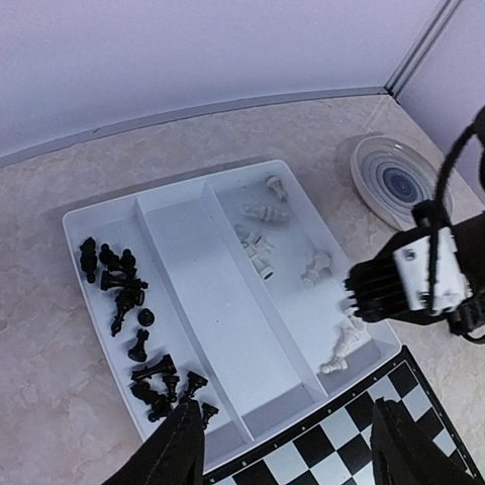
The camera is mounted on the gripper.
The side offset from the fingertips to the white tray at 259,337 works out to 2cm left.
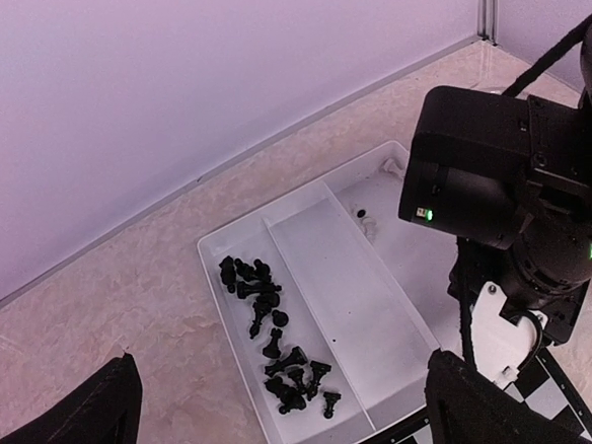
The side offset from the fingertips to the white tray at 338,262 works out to 6cm right.
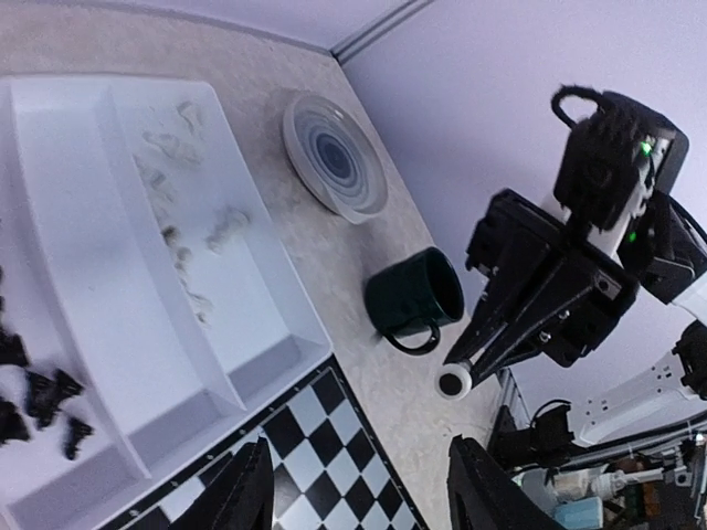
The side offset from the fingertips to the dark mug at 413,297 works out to 6cm right.
